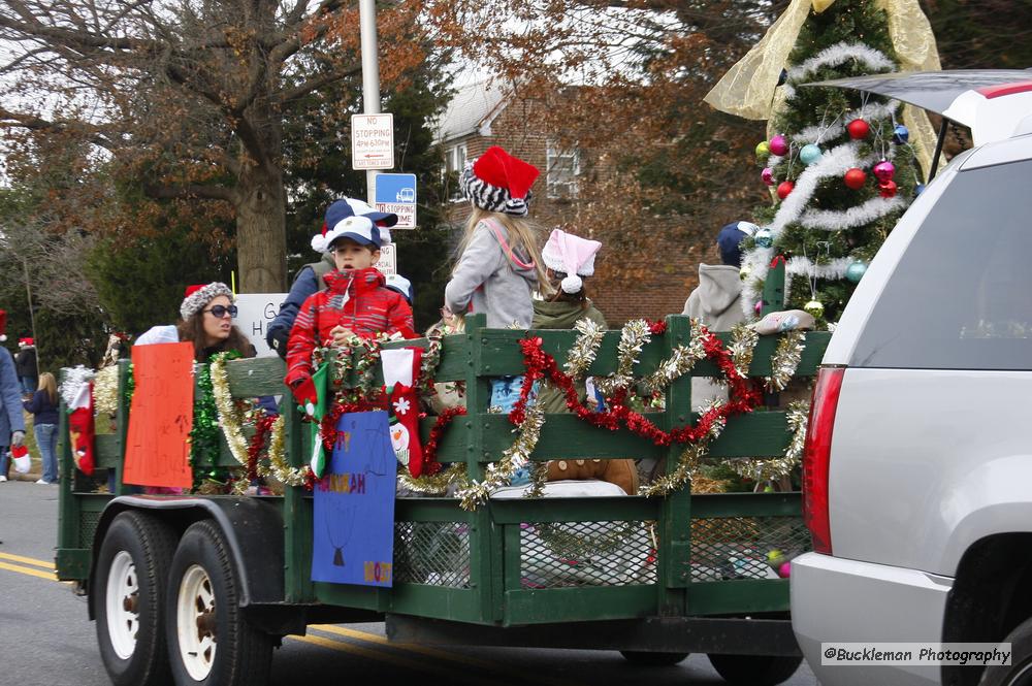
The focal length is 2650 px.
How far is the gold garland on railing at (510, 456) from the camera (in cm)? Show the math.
Edges: (538, 406), (471, 511)
True size ≈ 41.8 cm
Size in pixels = √((538 - 471)² + (511 - 406)²) = 125 px
Depth = focal length × true size / size in pixels = 2650 × 41.8 / 125 = 886.2 cm
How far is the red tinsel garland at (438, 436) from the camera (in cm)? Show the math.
Edges: (452, 407), (427, 475)
True size ≈ 25.9 cm
Size in pixels = √((452 - 427)² + (475 - 407)²) = 72 px
Depth = focal length × true size / size in pixels = 2650 × 25.9 / 72 = 953.3 cm
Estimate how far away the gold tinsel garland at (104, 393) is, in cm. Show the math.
Edges: (110, 365), (110, 416)
True size ≈ 27.2 cm
Size in pixels = 416 - 365 = 51 px
Depth = focal length × true size / size in pixels = 2650 × 27.2 / 51 = 1413.3 cm
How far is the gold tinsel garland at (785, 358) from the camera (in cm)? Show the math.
Edges: (796, 330), (774, 391)
True size ≈ 23.6 cm
Size in pixels = √((796 - 774)² + (391 - 330)²) = 65 px
Depth = focal length × true size / size in pixels = 2650 × 23.6 / 65 = 962.2 cm
